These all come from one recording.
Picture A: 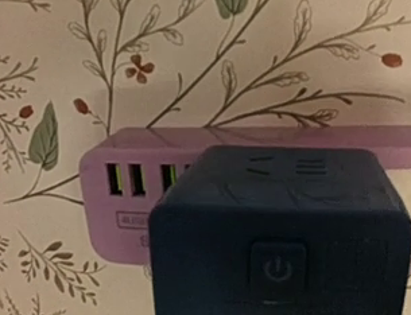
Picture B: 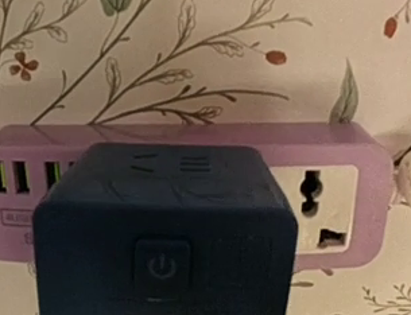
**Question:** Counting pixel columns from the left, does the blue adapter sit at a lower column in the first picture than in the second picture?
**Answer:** No.

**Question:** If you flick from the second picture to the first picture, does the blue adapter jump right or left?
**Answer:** Right.

